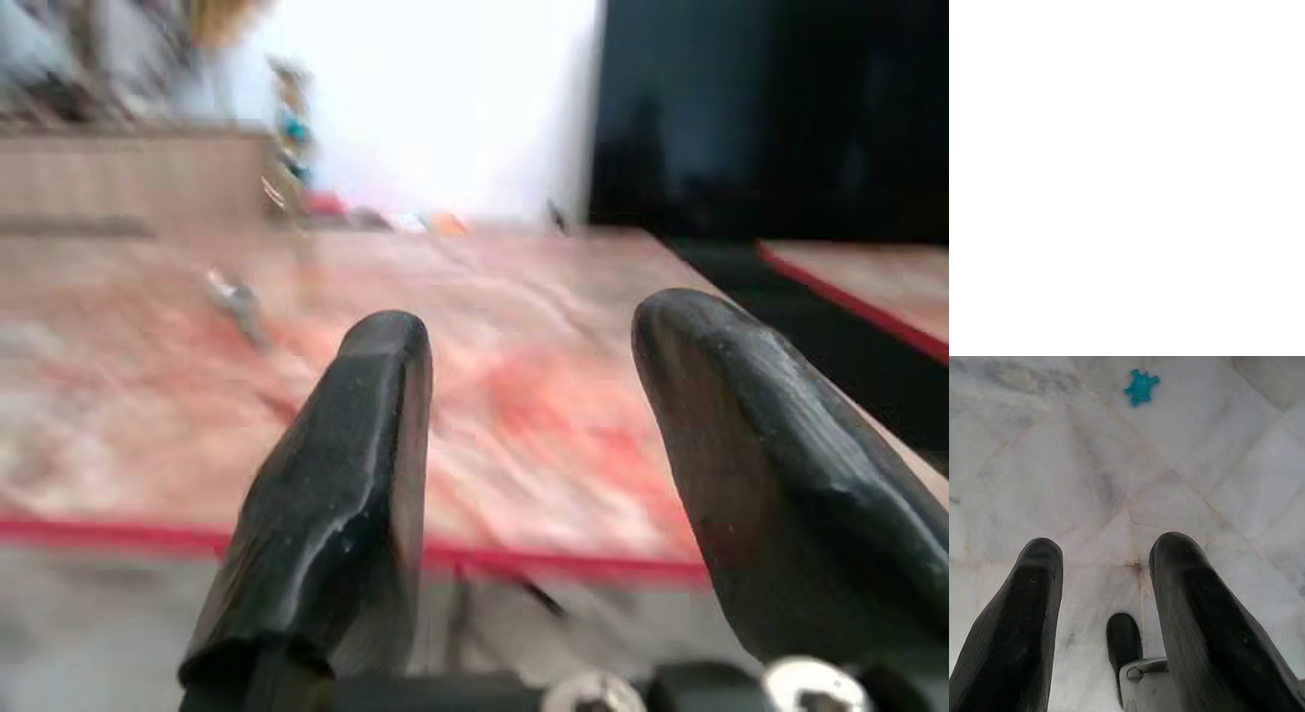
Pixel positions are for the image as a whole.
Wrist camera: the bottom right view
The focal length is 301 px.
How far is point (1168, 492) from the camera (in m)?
0.697
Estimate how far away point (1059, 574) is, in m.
0.087
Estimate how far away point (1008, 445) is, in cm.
73.7
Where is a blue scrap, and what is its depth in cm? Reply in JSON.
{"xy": [1142, 385], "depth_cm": 73.9}
